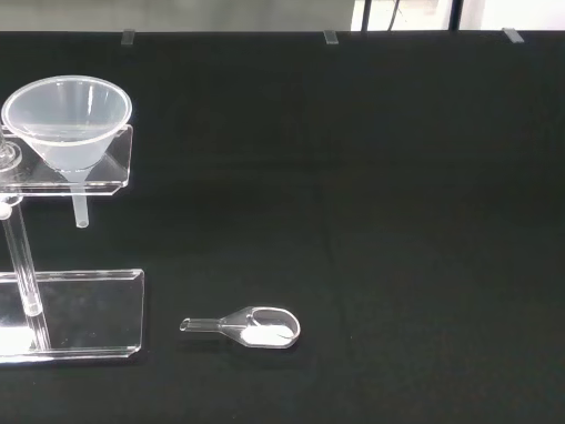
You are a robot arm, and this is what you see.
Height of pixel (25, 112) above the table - 21 cm
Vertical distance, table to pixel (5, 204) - 16 cm
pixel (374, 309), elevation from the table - 0 cm
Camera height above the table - 50 cm
